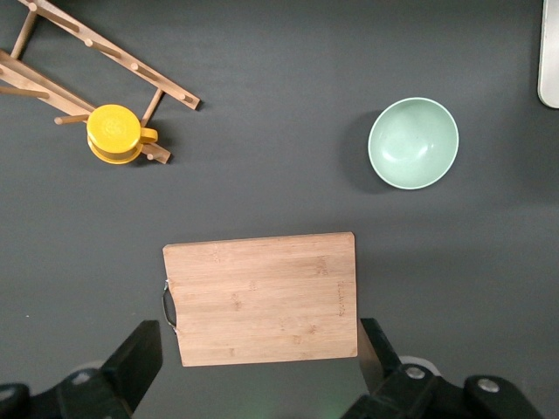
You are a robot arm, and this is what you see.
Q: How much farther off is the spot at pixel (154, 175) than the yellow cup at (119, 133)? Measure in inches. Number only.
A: 4.6
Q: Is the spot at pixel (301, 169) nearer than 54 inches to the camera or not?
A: Yes
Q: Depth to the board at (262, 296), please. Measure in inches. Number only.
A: 23.7
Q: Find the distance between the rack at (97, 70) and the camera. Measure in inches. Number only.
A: 21.0
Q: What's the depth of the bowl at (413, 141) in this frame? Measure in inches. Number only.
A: 21.4
